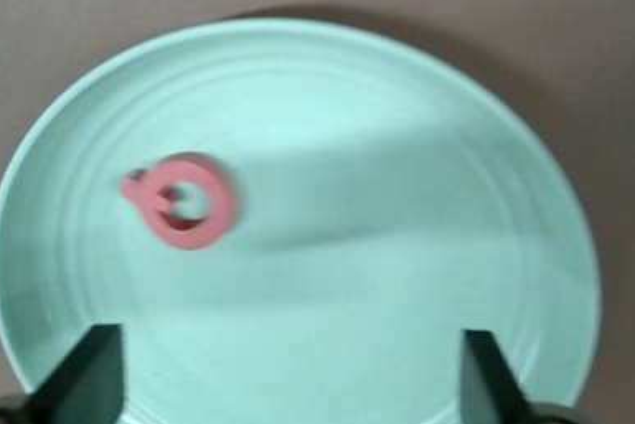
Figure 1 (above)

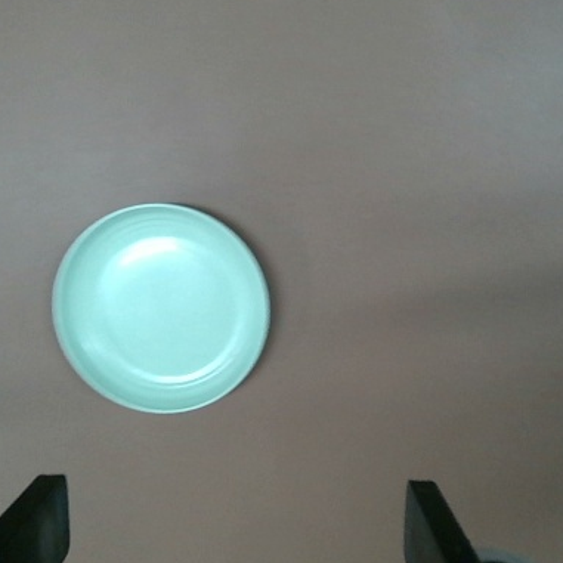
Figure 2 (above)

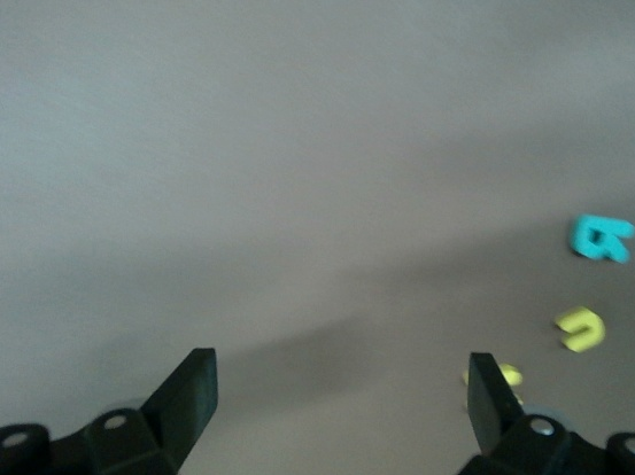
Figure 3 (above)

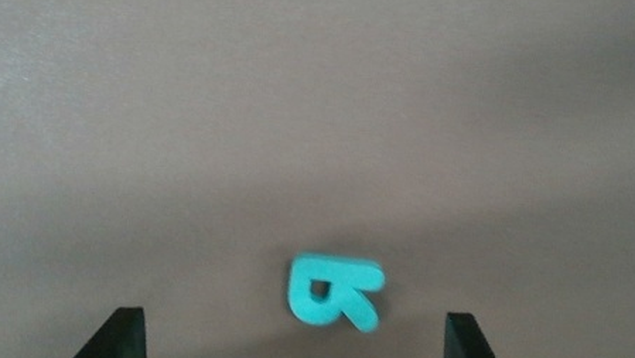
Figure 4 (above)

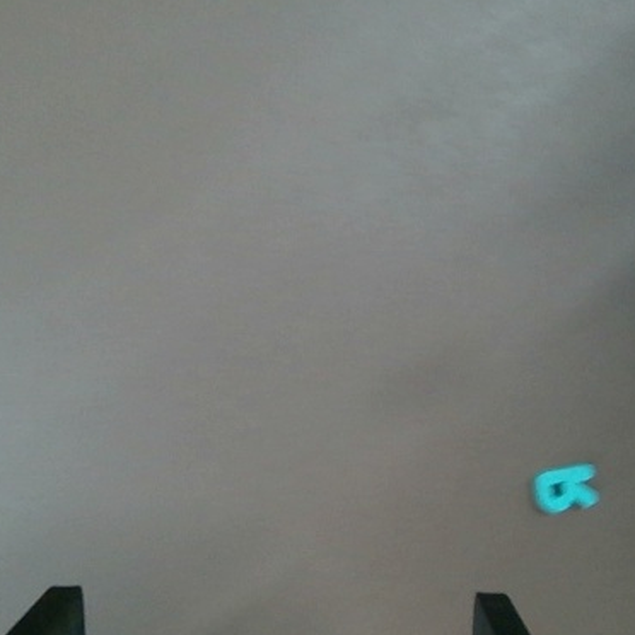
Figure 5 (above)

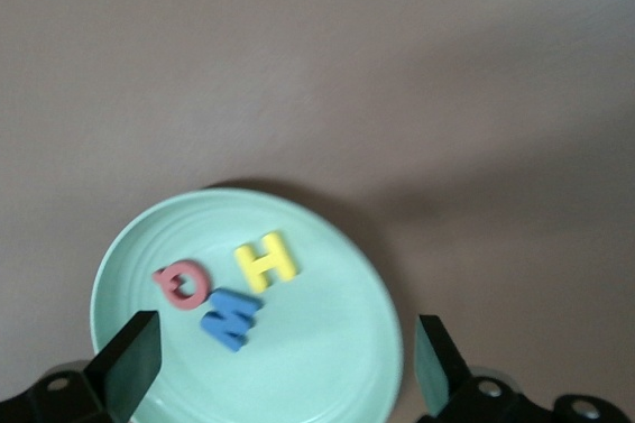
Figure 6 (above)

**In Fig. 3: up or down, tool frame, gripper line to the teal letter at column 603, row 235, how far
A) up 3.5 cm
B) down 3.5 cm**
A

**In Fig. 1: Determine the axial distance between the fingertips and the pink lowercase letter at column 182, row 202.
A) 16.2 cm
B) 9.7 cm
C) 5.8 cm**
C

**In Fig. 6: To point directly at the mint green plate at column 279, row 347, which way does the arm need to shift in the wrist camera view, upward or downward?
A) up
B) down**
B

